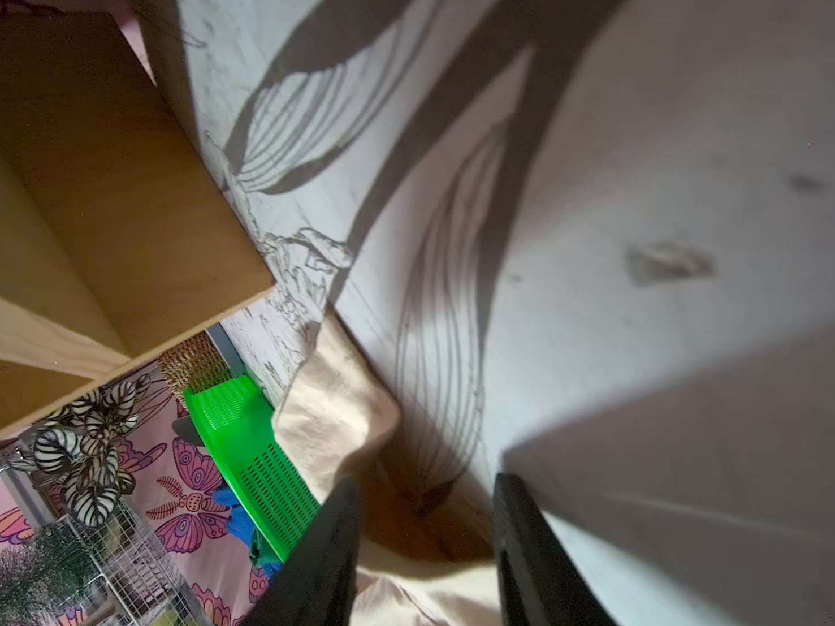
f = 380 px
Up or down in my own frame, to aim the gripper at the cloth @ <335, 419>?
Down.

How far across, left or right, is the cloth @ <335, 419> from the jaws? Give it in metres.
0.041 metres left.

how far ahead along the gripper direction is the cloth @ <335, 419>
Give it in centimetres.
~5.6 centimetres.

